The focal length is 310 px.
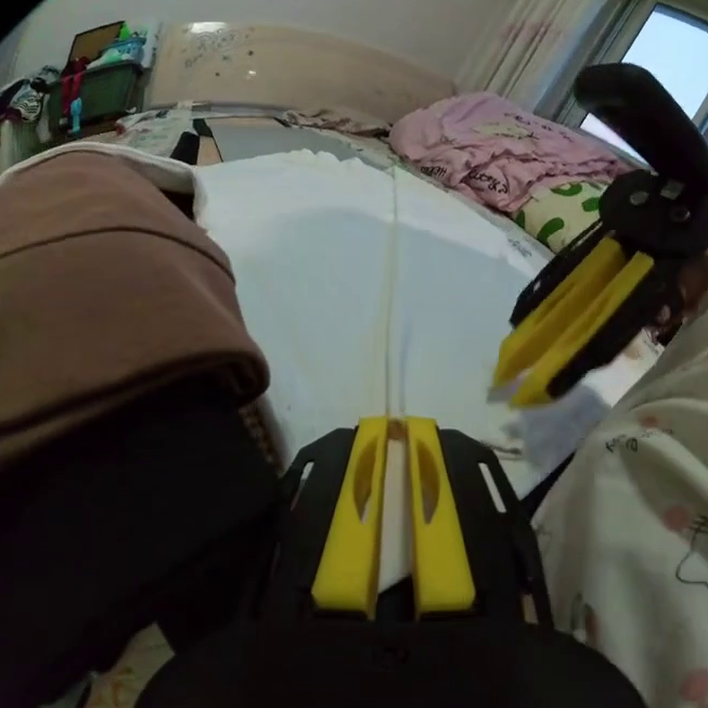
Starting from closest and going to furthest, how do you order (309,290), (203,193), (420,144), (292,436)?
(292,436)
(309,290)
(203,193)
(420,144)

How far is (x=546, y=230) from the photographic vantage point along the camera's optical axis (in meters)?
1.061

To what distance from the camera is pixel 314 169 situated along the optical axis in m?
0.700

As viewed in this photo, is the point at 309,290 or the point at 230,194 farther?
the point at 230,194

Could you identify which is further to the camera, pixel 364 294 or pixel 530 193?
pixel 530 193

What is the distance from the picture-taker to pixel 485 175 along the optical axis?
1.163 m

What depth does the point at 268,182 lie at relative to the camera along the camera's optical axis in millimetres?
568

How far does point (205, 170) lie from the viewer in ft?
1.879

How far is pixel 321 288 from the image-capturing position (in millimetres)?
334

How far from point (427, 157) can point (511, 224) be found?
561 millimetres

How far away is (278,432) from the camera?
0.677 ft

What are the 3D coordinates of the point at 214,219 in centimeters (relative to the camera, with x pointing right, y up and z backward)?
(-20.2, 19.8, -40.4)

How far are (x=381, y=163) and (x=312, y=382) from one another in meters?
1.226

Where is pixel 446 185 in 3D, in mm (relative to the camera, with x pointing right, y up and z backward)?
(372, 750, -1212)

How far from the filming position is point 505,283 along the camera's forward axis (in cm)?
50.3

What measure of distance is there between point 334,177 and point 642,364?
90.9 cm

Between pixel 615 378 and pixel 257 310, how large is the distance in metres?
0.570

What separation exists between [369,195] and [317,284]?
1.336 ft

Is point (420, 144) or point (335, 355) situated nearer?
point (335, 355)

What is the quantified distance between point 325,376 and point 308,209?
36.2cm

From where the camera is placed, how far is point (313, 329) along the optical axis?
11.28 inches

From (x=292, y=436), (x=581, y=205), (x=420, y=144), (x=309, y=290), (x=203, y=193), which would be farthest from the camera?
(x=420, y=144)

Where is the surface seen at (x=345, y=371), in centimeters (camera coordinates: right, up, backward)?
(-0.7, -1.4, -25.7)
